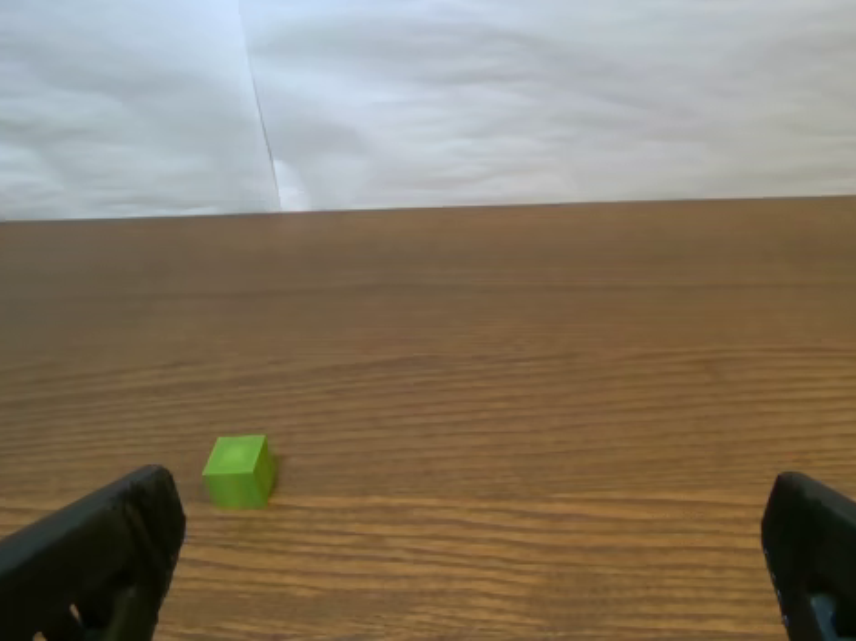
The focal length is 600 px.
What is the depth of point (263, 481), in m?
0.316
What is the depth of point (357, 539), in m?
0.295
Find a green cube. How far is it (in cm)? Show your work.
Pixel: (239, 474)
Endpoints: (204, 471), (275, 471)
Span in the image = 275 − 204 = 71 px
Real span ≈ 3.6 cm
Distance = focal length × real span ÷ span in the image = 600 × 3.6 ÷ 71 = 30.4 cm
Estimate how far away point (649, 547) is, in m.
0.285
